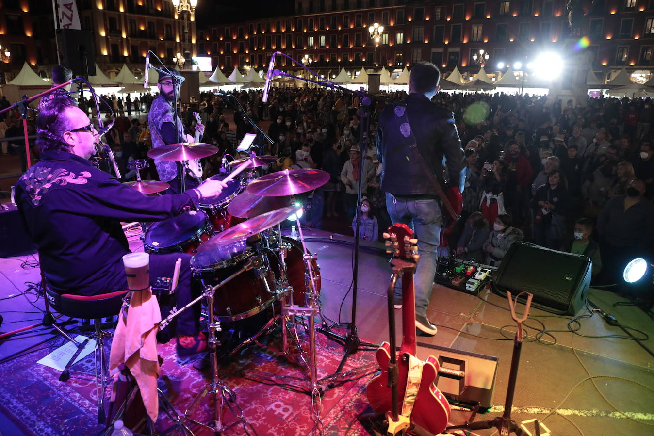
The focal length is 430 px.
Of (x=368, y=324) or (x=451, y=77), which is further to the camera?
(x=451, y=77)

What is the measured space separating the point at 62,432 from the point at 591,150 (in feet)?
32.5

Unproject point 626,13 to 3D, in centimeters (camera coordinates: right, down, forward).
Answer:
(3051, -2085, 4384)

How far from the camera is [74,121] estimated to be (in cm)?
241

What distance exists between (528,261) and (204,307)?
3004mm

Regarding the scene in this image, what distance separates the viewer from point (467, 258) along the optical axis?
527cm

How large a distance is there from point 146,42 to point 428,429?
59416 millimetres

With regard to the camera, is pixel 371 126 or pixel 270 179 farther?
pixel 371 126

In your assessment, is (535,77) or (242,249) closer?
(242,249)

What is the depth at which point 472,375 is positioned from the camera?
2740 mm

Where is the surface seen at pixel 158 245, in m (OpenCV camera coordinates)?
(-1.28, 0.21, 3.29)

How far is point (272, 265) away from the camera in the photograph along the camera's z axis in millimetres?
3476

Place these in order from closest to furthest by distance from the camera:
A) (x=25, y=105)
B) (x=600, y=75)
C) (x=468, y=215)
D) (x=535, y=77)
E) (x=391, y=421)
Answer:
(x=391, y=421)
(x=25, y=105)
(x=468, y=215)
(x=535, y=77)
(x=600, y=75)

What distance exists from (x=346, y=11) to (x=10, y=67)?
39946 millimetres

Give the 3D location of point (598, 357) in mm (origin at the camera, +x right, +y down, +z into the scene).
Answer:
(2072, 1067, 3282)

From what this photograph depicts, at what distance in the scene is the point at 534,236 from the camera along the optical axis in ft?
19.2

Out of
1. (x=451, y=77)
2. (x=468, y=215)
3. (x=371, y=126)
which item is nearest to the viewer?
(x=468, y=215)

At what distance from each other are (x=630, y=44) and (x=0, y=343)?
184 ft

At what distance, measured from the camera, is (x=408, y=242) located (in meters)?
2.20

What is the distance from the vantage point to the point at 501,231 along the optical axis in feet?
16.8

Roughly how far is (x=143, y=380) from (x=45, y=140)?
1422 millimetres

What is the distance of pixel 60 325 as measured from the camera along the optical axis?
3716mm

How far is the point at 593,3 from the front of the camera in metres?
12.7
